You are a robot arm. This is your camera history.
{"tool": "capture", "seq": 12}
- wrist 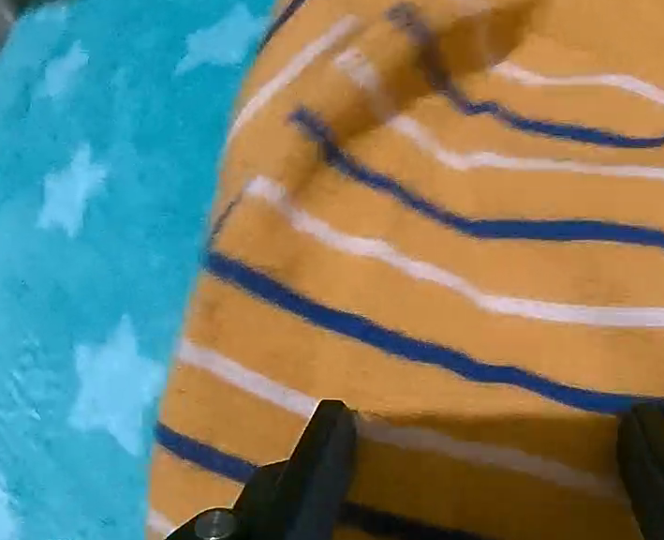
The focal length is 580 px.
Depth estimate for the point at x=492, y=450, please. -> 11.3 cm
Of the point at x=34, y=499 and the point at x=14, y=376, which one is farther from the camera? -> The point at x=14, y=376
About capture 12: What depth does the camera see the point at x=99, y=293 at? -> 23.4 cm
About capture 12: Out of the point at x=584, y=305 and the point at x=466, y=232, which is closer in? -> The point at x=584, y=305
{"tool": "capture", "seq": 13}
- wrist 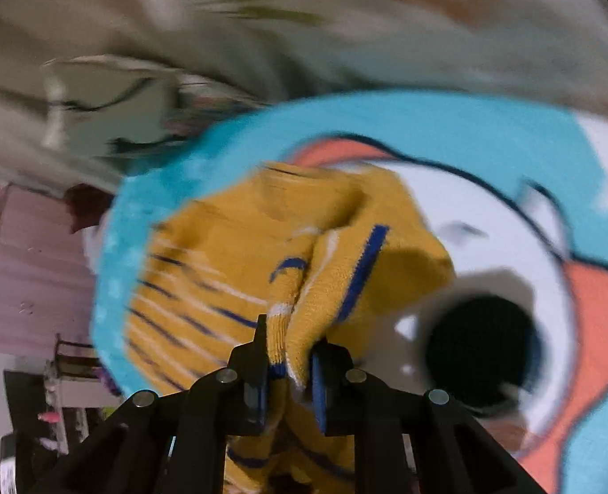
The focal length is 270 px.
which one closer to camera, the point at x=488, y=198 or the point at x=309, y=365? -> The point at x=309, y=365
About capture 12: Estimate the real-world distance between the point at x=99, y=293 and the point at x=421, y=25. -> 16.7 cm
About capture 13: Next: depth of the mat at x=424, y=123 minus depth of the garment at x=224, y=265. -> -5.1 cm
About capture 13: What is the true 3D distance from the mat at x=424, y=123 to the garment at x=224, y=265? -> 22.5 cm
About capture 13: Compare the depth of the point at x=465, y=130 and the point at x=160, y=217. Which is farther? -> The point at x=160, y=217
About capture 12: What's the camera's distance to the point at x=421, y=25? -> 15.7 cm
